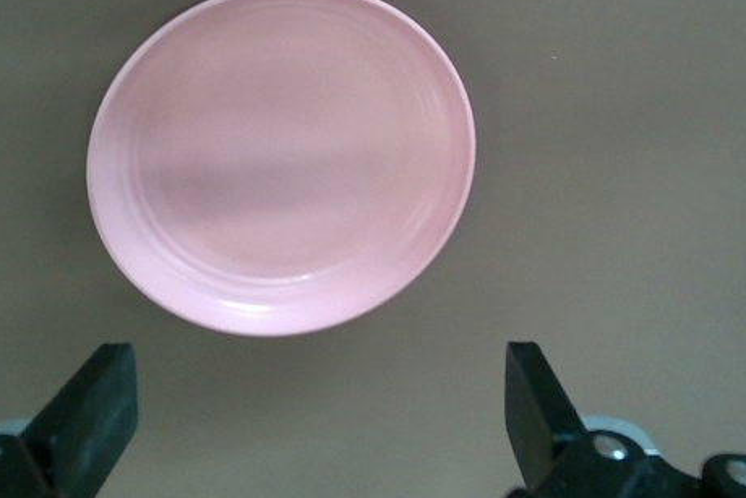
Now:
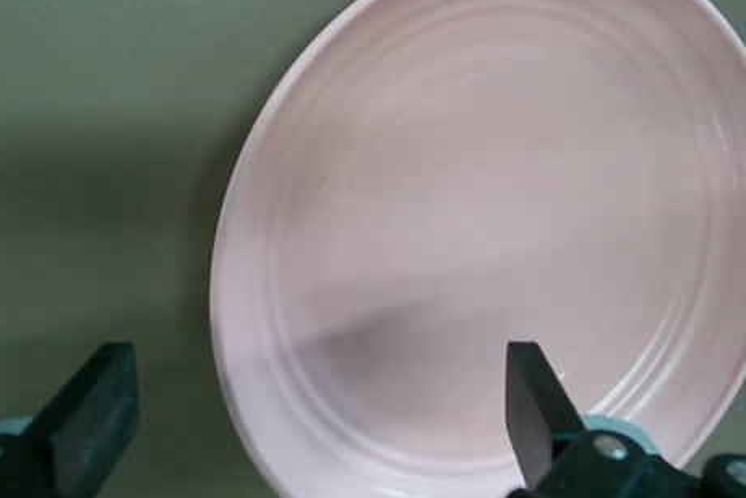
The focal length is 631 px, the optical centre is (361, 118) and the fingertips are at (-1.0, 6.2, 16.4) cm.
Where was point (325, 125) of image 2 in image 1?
[163, 80]
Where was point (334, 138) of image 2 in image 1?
[171, 85]
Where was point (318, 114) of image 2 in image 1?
[156, 74]
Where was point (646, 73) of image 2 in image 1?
[391, 61]
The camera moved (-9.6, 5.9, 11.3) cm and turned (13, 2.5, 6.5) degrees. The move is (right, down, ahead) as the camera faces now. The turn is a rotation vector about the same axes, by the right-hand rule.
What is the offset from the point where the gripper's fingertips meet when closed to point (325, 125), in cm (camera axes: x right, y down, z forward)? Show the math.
Same point in image 1: (163, 80)
Lens distortion: small
Corrected for the turn = (163, 80) rotated by (-13, -2.5, -6.5) degrees = (134, 250)
Shift in x = 134 − 325 = -191 px
Pixels from centre = 134 − 361 = -227 px
Depth = (focal length × move right − pixels from centre × move ahead) / shift = (631 × (-9.6) − (-227) × 11.3) / (-191) = (-6057.6 − (-2565.1)) / (-191) = -3492.5 / (-191) = 18.3 cm
Right of the camera = (x − centre x) × depth / focal length = (325 − 361) × 18.3 / 631 = -1.0 cm
Down from the camera = (y − centre y) × depth / focal length = (125 − 118) × 18.3 / 631 = 0.2 cm
Offset = (right, down, depth) − fingertips = (-1.0, 0.2, 18.3) − (-1.0, 6.2, 16.4) = (0.0, -6.0, 1.9) cm
Would closing now pinch that exact spot? no
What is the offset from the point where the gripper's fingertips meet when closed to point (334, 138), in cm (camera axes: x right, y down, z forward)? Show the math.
Same point in image 1: (171, 85)
Lens distortion: small
Corrected for the turn = (171, 85) rotated by (-13, -2.5, -6.5) degrees = (142, 254)
Shift in x = 142 − 334 = -192 px
Pixels from centre = 142 − 361 = -219 px
Depth = (focal length × move right − pixels from centre × move ahead) / shift = (631 × (-9.6) − (-219) × 11.3) / (-192) = (-6057.6 − (-2474.7)) / (-192) = -3582.9 / (-192) = 18.7 cm
Right of the camera = (x − centre x) × depth / focal length = (334 − 361) × 18.7 / 631 = -0.8 cm
Down from the camera = (y − centre y) × depth / focal length = (138 − 118) × 18.7 / 631 = 0.6 cm
Offset = (right, down, depth) − fingertips = (-0.8, 0.6, 18.7) − (-1.0, 6.2, 16.4) = (0.2, -5.6, 2.3) cm
Would closing now pinch that exact spot? no
